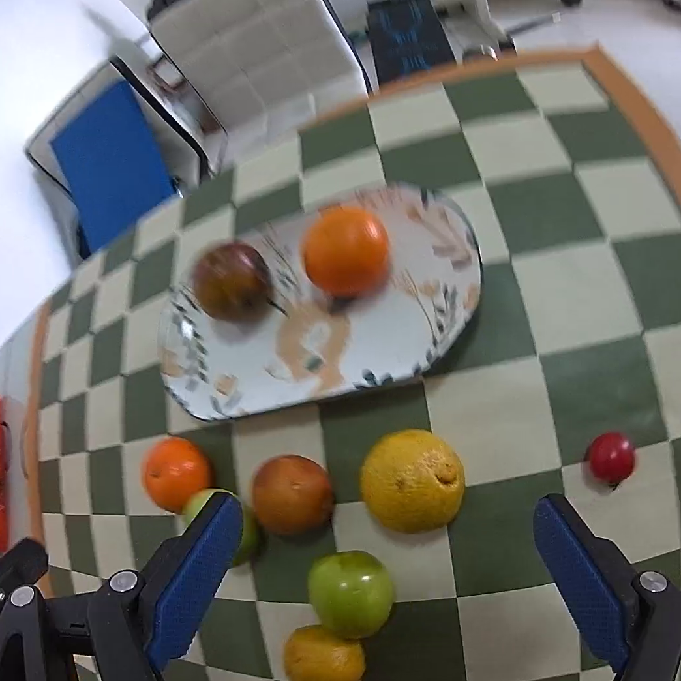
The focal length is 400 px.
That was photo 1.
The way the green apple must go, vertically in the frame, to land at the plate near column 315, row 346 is up.
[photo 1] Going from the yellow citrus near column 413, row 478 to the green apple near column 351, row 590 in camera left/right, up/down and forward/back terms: 3 cm left, 7 cm down and 1 cm forward.
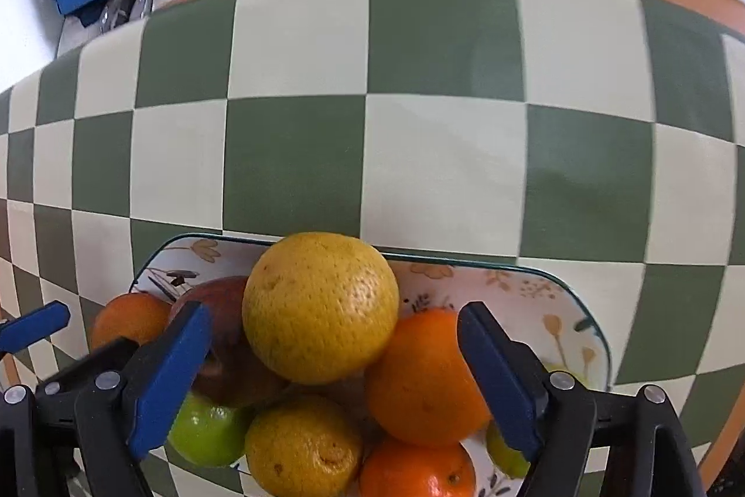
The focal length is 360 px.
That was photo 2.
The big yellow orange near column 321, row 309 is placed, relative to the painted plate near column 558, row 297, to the left in this shot.
